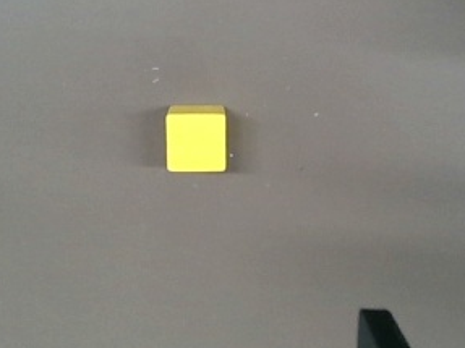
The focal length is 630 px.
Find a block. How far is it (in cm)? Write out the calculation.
Location: (196, 127)
Edge pixels: (196, 106), (196, 172)
Size in pixels = 172 - 106 = 66 px
Actual size: about 5.6 cm
Depth = focal length * actual size / size in pixels = 630 * 5.6 / 66 = 53.5 cm
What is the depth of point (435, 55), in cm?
56.3
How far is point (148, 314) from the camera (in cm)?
60.2
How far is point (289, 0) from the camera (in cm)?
55.7
